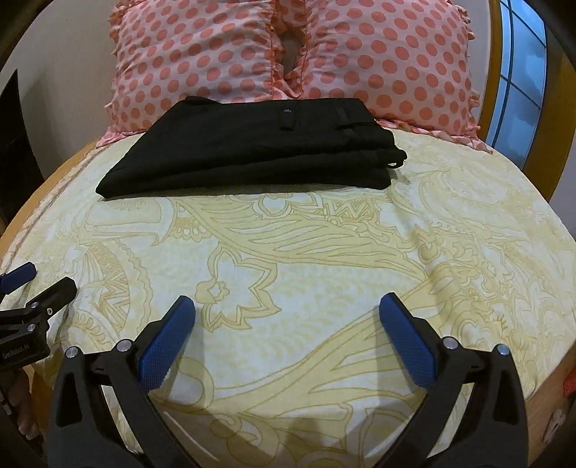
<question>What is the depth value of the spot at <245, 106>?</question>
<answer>309 millimetres</answer>
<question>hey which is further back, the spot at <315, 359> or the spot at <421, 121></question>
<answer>The spot at <421, 121></answer>
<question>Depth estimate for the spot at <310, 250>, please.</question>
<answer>146 millimetres</answer>
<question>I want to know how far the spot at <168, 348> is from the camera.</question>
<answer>77 millimetres</answer>
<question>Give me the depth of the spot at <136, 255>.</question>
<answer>141 millimetres</answer>
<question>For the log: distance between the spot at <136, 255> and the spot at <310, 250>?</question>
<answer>130 millimetres</answer>
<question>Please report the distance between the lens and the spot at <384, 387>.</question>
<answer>83 millimetres</answer>
